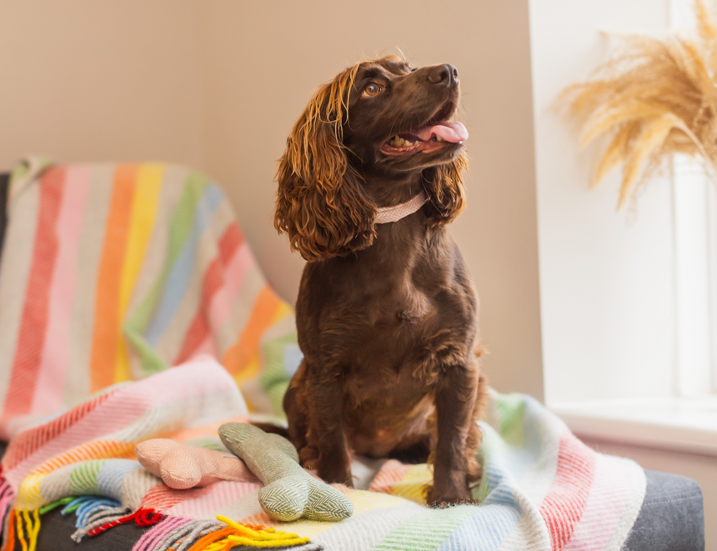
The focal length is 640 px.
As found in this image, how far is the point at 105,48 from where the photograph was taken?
7.60ft

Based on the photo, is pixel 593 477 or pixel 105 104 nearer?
pixel 593 477

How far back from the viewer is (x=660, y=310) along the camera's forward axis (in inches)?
67.1

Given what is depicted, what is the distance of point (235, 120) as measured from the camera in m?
2.38

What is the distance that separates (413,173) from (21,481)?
104cm

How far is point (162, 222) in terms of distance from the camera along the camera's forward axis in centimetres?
210

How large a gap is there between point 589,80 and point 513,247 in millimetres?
455

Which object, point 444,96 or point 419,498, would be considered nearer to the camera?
point 444,96

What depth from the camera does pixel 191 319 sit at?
6.75 ft

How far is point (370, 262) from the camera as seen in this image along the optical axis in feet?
3.48

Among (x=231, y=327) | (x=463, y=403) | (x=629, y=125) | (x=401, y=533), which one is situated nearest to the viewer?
(x=401, y=533)

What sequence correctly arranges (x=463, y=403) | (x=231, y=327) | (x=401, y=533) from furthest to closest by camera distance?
1. (x=231, y=327)
2. (x=463, y=403)
3. (x=401, y=533)

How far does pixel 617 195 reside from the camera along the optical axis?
164cm

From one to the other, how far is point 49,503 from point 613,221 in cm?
142

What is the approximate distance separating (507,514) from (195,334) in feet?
4.33

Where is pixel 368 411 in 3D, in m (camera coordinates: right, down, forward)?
(0.02, 0.25, 1.16)

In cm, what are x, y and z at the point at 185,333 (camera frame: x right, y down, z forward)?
(-55, 19, 203)

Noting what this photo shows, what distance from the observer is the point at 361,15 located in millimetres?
1822

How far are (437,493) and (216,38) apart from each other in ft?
6.51

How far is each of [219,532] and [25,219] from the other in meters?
1.44

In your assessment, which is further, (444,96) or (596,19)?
(596,19)

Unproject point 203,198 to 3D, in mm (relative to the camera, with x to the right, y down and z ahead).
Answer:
(-526, -260, 2156)

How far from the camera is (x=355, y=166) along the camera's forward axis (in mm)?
1058
